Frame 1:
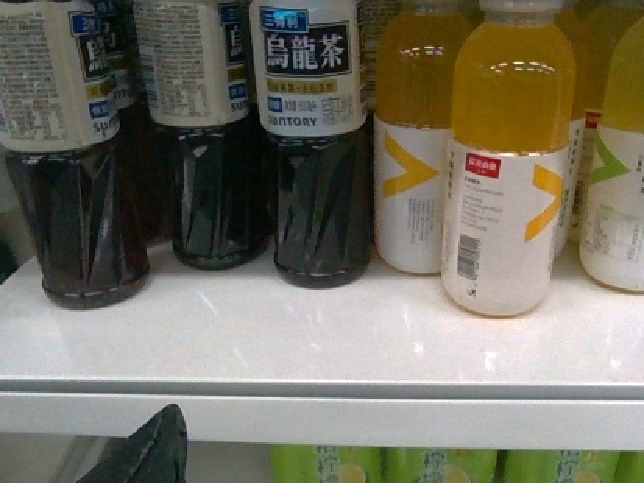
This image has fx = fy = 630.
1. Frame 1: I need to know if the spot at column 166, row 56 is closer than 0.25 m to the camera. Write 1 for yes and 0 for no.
0
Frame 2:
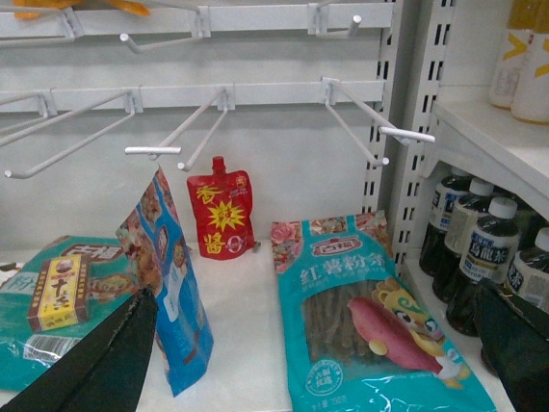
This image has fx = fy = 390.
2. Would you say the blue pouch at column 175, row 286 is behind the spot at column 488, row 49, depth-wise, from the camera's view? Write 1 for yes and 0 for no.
0
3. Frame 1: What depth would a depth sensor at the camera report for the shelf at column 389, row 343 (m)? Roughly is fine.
0.35 m.
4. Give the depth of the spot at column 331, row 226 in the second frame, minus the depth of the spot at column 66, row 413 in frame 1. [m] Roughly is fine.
0.32 m.
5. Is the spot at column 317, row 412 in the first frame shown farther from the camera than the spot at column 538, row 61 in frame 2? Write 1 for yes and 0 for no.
0
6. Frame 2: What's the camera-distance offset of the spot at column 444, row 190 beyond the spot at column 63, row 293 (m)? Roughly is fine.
0.15 m.
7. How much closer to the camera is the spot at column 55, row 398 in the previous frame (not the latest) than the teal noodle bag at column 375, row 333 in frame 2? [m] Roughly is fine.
0.10 m.
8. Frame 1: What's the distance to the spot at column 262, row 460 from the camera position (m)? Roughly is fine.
0.62 m.
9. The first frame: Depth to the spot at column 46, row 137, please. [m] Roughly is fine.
0.35 m.
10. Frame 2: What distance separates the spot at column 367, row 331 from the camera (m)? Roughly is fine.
0.44 m.
